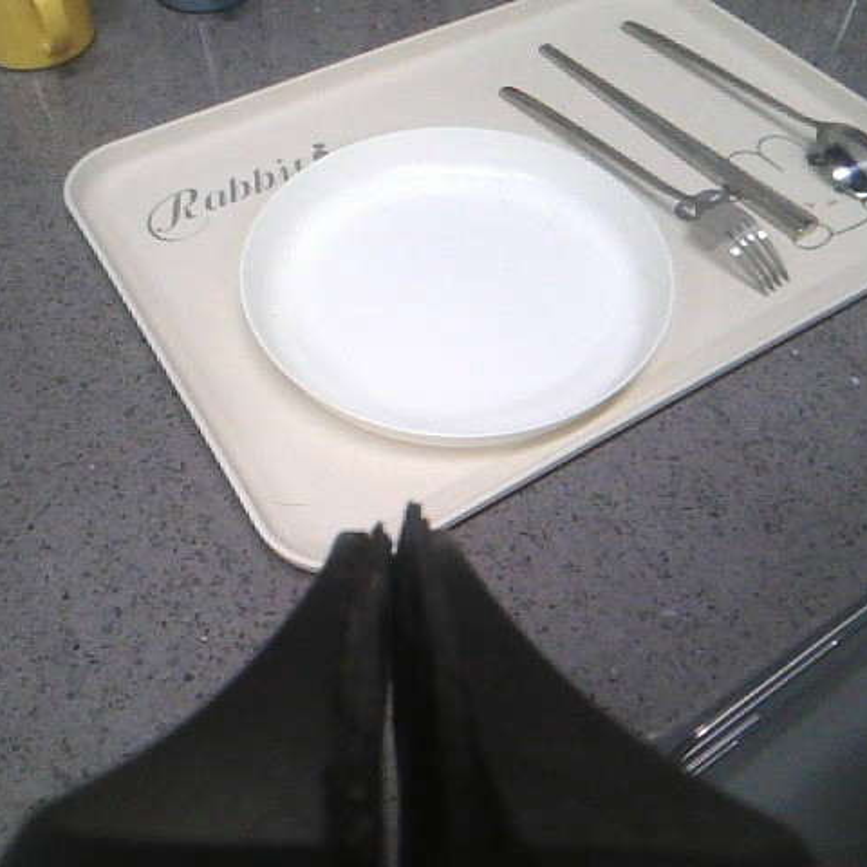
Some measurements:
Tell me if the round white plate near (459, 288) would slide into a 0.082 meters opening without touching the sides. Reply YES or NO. NO.
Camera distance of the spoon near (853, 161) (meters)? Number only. 0.436
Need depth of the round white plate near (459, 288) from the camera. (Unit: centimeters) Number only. 39.1
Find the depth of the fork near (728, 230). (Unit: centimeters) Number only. 40.0
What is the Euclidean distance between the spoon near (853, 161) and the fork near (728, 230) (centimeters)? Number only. 9.1
